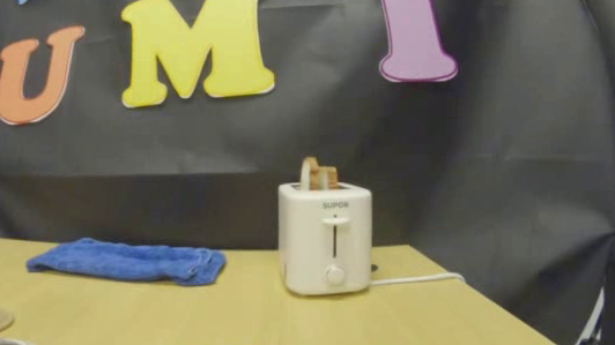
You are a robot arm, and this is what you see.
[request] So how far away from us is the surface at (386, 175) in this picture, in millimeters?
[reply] about 702 millimeters
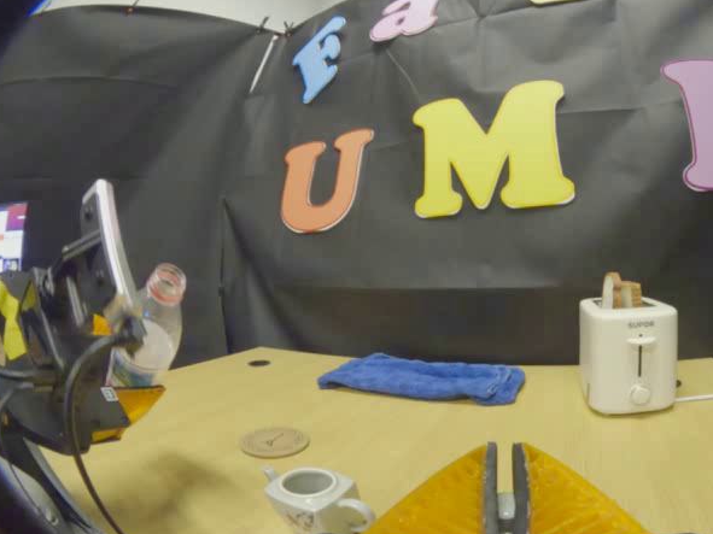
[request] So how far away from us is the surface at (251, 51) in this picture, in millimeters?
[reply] about 1398 millimeters
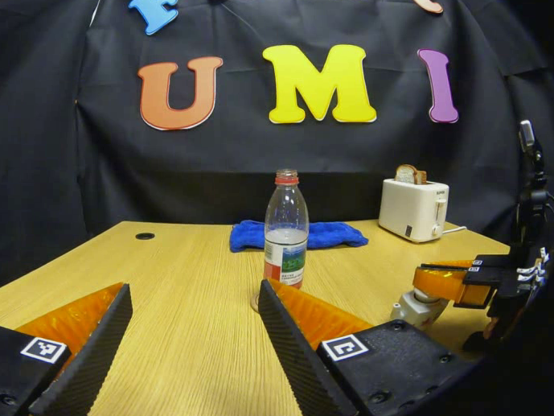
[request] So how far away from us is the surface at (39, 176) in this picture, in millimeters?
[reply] about 511 millimeters
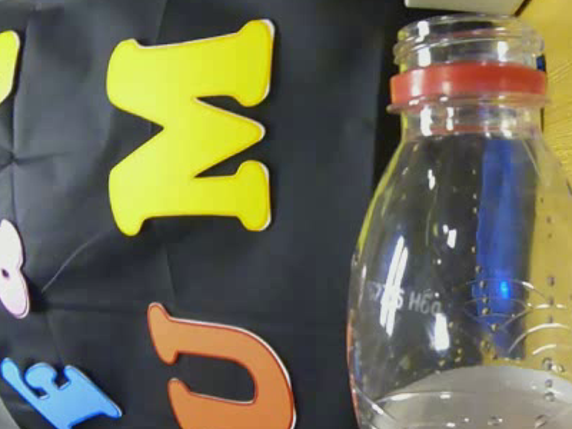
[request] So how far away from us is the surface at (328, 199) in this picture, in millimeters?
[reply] about 635 millimeters
